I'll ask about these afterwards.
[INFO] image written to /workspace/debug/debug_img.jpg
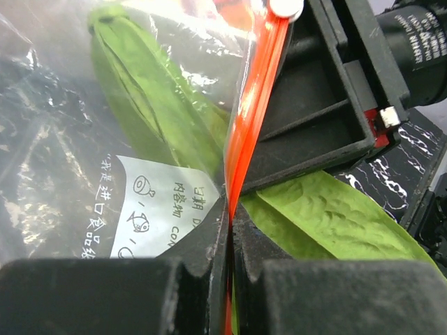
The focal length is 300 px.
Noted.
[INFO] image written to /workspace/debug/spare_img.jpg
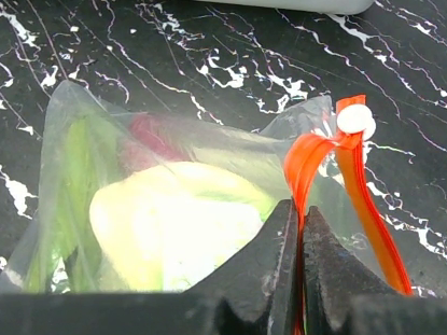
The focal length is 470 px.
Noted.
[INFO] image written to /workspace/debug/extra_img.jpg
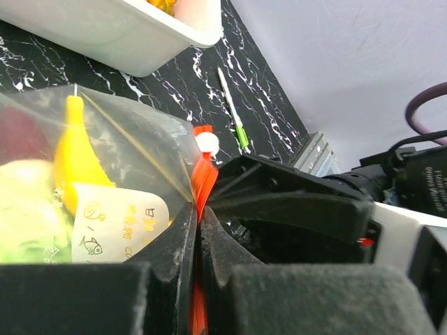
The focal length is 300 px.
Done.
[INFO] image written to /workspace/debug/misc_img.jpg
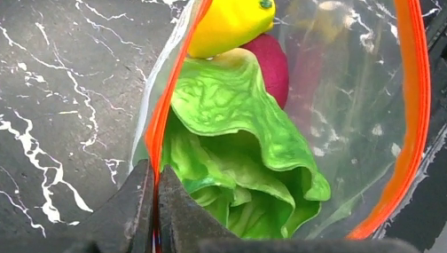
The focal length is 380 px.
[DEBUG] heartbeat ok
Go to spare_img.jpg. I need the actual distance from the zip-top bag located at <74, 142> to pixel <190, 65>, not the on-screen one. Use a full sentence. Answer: The 3D distance between the zip-top bag located at <74, 142> and pixel <190, 65> comes to 11.6 centimeters.
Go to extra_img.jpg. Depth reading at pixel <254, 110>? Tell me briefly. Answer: The camera's distance to pixel <254, 110> comes out to 64.9 centimeters.
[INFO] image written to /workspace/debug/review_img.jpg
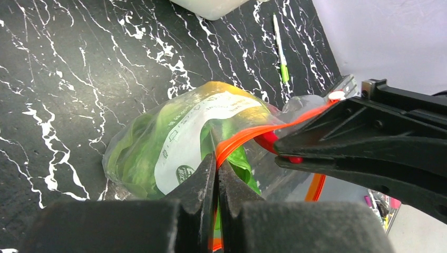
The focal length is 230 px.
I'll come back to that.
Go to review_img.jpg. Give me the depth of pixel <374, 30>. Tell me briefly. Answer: The z-distance from the camera to pixel <374, 30> is 62.0 centimeters.
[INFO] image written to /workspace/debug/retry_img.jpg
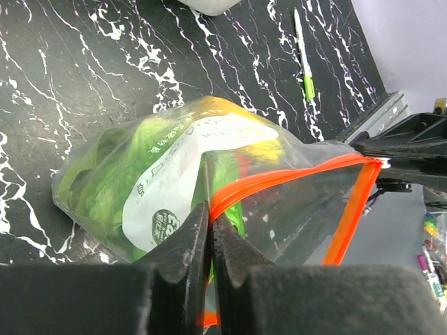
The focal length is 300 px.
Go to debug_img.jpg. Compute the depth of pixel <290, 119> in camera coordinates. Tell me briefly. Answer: The range from the camera to pixel <290, 119> is 15.3 centimeters.
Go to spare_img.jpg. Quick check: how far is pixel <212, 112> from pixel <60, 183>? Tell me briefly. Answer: As the crow flies, pixel <212, 112> to pixel <60, 183> is 12.8 centimeters.
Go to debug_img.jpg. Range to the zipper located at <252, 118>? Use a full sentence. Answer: The zipper located at <252, 118> lies at roughly 13.1 centimeters from the camera.
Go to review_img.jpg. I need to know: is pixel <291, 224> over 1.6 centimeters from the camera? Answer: Yes
